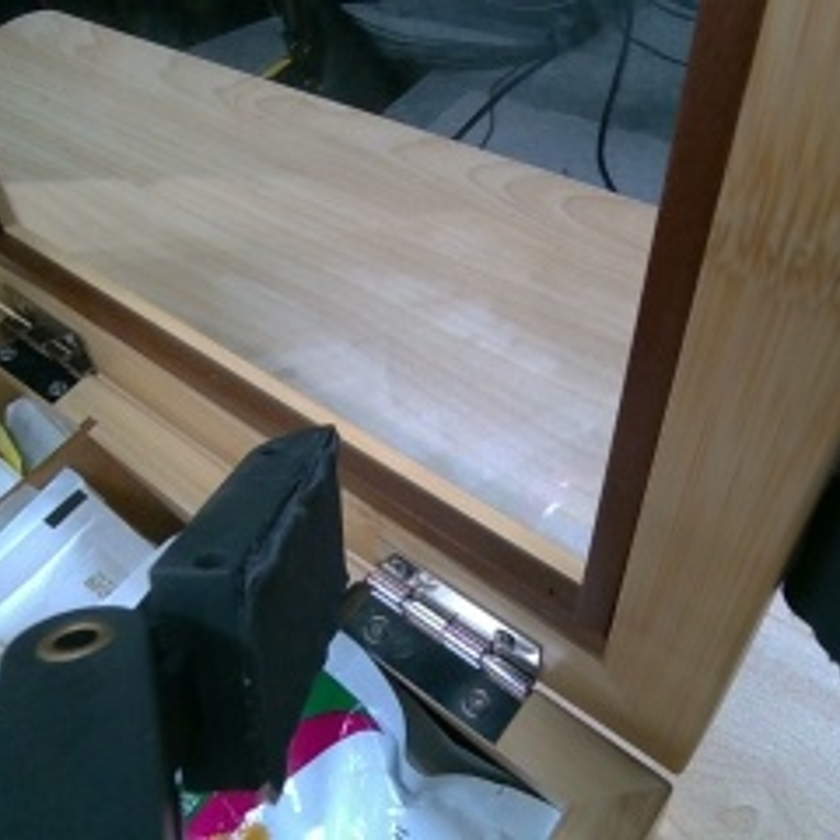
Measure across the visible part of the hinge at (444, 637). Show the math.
True span ≈ 1.8 cm
Edges: (414, 683), (468, 602)
Span in the image = √((468 − 414)² + (683 − 602)²) = 97 px
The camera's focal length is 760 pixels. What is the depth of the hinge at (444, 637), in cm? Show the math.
Distance from the camera = focal length × true span / span in the image = 760 × 1.8 / 97 = 14.1 cm
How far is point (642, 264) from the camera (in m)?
0.29
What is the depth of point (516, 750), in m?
0.13
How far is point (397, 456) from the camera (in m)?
0.14
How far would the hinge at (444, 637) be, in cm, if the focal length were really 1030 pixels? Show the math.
Distance from the camera = focal length × true span / span in the image = 1030 × 1.8 / 97 = 19.1 cm
